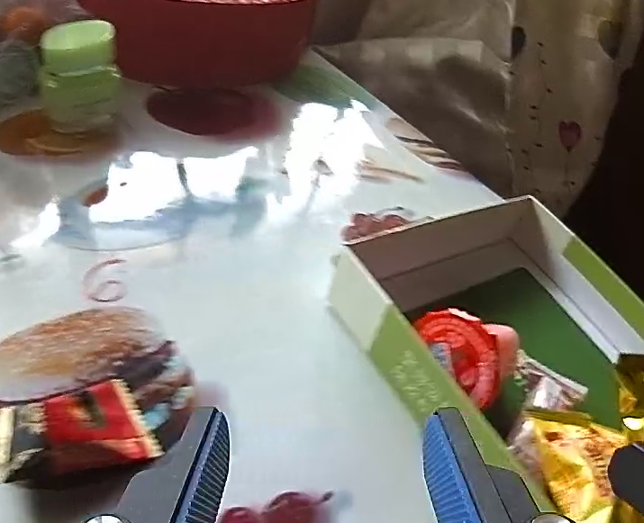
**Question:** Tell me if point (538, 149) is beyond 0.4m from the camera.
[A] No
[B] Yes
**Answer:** [B] Yes

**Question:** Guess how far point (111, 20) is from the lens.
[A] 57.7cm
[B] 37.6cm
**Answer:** [B] 37.6cm

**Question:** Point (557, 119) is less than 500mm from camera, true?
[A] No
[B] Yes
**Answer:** [A] No

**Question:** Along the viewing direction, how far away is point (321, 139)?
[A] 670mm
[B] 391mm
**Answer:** [B] 391mm

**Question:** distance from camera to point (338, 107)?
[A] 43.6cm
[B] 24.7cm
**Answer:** [A] 43.6cm

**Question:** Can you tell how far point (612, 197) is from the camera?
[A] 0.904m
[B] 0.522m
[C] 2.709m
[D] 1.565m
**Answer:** [A] 0.904m

